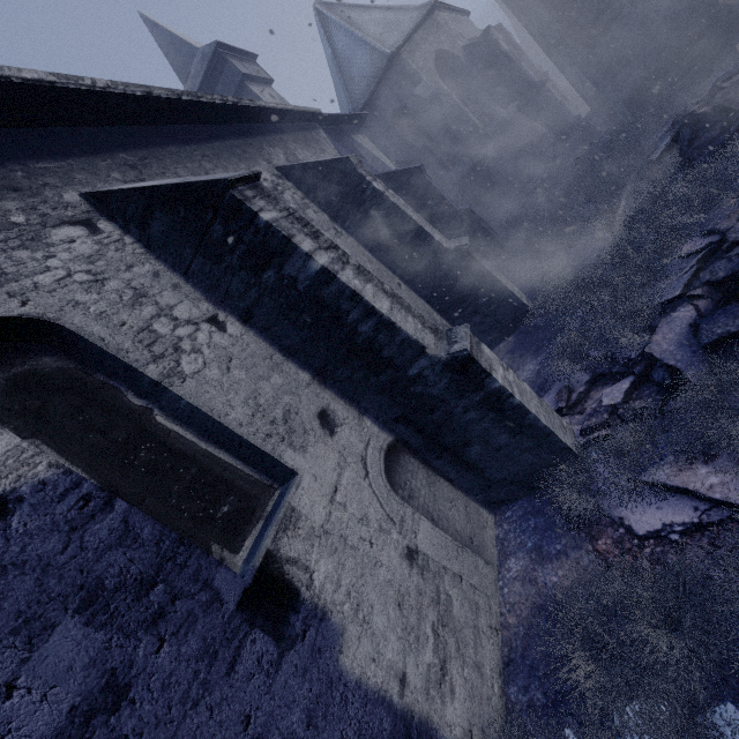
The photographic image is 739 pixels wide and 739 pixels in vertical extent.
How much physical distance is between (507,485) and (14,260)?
5.63 meters

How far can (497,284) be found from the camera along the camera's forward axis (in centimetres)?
772

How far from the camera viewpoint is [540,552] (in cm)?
422

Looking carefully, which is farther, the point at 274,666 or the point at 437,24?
the point at 437,24

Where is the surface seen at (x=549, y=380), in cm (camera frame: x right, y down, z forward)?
(298, 18, 613)

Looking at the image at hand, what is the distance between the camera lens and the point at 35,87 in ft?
11.8

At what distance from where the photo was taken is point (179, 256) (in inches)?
157

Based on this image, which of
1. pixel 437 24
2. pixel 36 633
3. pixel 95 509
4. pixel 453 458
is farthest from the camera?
pixel 437 24

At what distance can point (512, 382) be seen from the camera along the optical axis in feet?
14.2

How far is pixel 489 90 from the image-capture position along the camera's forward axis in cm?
1580

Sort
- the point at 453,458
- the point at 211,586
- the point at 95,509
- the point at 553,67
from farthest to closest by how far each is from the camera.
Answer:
the point at 553,67, the point at 453,458, the point at 211,586, the point at 95,509

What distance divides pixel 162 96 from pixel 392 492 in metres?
6.05

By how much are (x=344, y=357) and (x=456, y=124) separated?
1485 centimetres

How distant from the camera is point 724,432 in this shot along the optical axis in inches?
124

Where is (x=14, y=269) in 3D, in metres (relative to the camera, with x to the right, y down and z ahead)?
(-2.87, -0.81, 2.99)

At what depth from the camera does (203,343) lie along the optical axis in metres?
3.75

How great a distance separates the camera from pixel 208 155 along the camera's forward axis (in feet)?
19.7

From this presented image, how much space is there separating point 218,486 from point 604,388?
16.1 feet

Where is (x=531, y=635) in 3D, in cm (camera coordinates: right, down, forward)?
(163, 267, 371)

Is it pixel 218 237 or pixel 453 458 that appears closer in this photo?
pixel 218 237

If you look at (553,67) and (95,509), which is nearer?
(95,509)

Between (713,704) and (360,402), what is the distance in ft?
12.0

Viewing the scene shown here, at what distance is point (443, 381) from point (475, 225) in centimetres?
858
